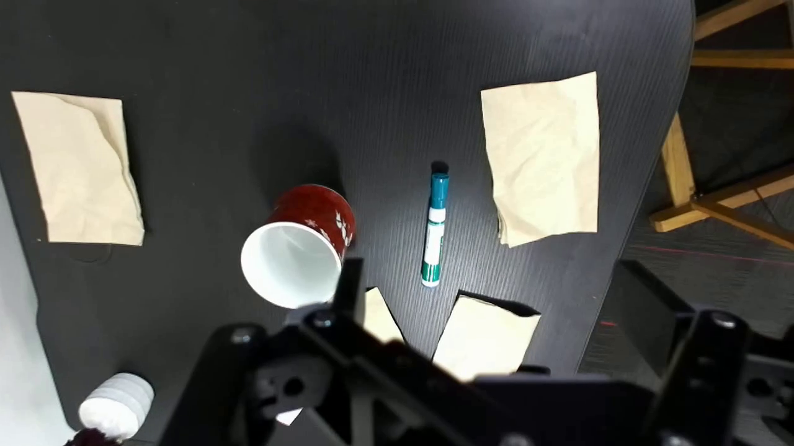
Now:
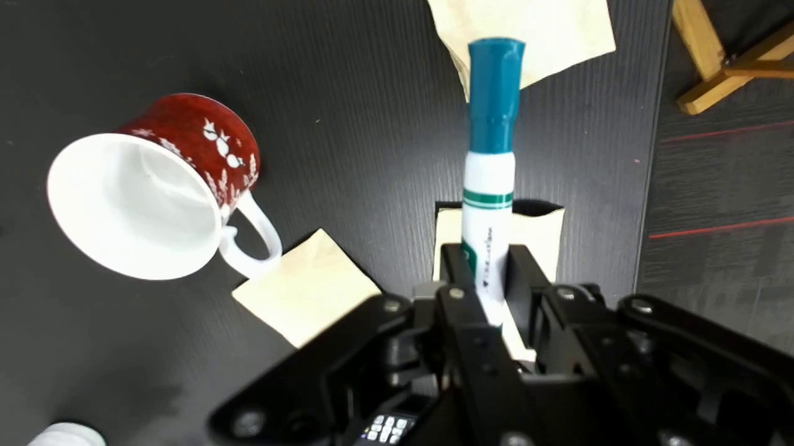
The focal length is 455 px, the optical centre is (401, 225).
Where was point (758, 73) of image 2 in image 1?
[716, 214]
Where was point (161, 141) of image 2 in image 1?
[323, 234]
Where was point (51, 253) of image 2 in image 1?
[181, 255]
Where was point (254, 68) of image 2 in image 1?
[370, 183]
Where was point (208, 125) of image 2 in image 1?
[337, 215]
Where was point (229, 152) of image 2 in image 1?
[346, 235]
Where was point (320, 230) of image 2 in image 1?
[375, 288]
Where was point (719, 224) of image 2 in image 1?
hidden
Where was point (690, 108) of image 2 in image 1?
[658, 226]
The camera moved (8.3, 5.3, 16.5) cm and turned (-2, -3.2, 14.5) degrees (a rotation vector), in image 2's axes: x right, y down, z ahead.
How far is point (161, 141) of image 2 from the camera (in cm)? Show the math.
Same point in image 1: (323, 234)
Lens distortion: small
Without the rotation = (323, 234) rotated by (2, 3.2, -14.5) degrees = (351, 234)
Disparity in x = 351 - 161 = 190 px
Pixels from centre = 351 - 401 = -50 px
Depth = (focal length × move right - pixels from centre × move ahead) / disparity = (455 × 8.3 - (-50) × 16.5) / 190 = (3776.5 - (-825)) / 190 = 4601.5 / 190 = 24.2 cm
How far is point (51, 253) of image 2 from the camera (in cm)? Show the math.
Same point in image 1: (181, 255)
Lens distortion: small
Without the rotation = (181, 255) rotated by (2, 3.2, -14.5) degrees = (224, 288)
Disparity in x = 224 - 51 = 173 px
Pixels from centre = 224 - 401 = -177 px
Depth = (focal length × move right - pixels from centre × move ahead) / disparity = (455 × 8.3 - (-177) × 16.5) / 173 = (3776.5 - (-2920.5)) / 173 = 6697 / 173 = 38.7 cm
